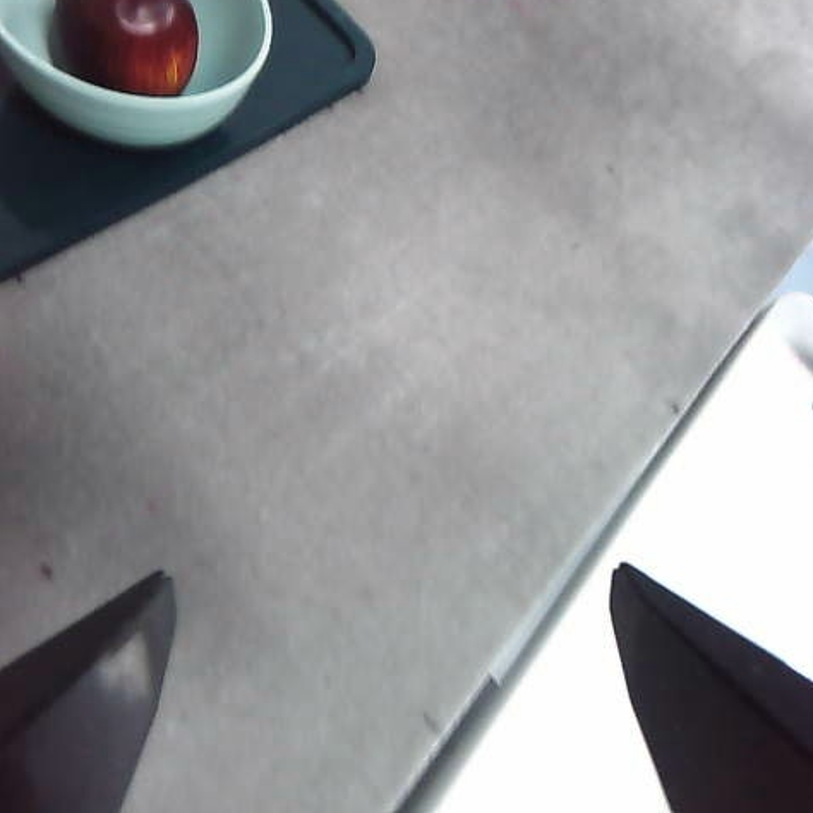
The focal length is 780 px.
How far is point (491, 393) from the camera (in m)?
0.39
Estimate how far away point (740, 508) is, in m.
0.41
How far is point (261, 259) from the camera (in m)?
0.37
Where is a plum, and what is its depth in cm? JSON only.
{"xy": [127, 35], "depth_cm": 32.9}
